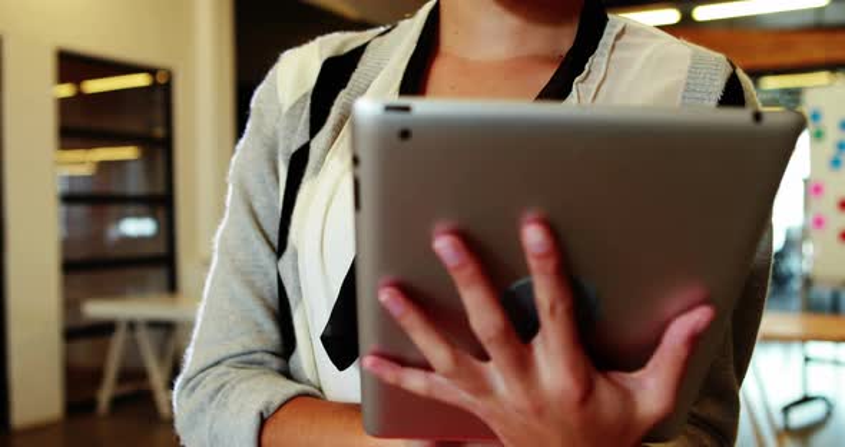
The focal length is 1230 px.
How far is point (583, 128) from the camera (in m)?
0.54
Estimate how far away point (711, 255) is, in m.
0.56
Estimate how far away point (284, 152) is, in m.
0.62
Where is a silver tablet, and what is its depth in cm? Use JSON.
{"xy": [589, 198], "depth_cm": 54.7}
